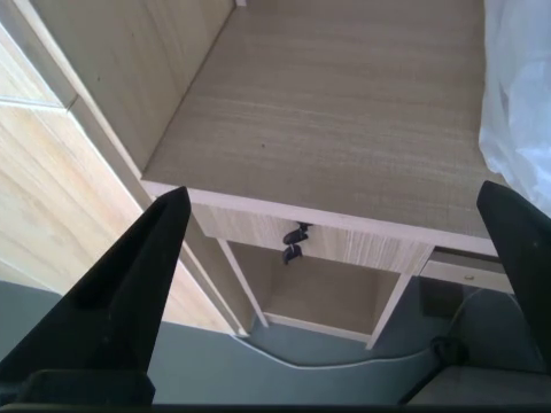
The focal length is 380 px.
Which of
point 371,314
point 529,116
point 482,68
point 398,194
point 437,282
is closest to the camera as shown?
point 529,116

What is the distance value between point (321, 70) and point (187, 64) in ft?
0.527

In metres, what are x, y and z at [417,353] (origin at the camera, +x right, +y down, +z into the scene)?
(0.350, 0.364, 0.898)

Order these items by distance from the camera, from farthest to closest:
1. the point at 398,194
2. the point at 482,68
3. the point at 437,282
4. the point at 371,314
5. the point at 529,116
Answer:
1. the point at 437,282
2. the point at 371,314
3. the point at 482,68
4. the point at 398,194
5. the point at 529,116

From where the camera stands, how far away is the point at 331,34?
0.498 metres

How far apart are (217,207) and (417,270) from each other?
24.7cm

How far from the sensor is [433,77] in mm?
441

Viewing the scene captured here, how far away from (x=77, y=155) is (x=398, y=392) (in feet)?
2.777

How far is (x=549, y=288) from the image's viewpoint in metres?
0.089

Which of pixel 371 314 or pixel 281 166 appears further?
pixel 371 314

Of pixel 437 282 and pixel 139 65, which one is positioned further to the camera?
pixel 437 282

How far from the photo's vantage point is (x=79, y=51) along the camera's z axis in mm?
289

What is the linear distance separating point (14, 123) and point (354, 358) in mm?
840

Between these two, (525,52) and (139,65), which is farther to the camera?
(139,65)

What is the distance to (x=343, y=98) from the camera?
43.2cm

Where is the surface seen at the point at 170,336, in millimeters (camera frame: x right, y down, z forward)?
(-271, 339, 983)

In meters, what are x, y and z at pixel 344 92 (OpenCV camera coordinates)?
(0.082, -0.133, 0.437)

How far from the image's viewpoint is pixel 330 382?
2.910ft

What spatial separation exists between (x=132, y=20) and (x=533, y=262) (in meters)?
0.366

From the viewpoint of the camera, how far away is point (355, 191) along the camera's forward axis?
0.359 m

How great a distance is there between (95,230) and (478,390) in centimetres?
87.3

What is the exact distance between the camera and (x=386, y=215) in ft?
1.121

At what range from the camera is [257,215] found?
1.354 feet
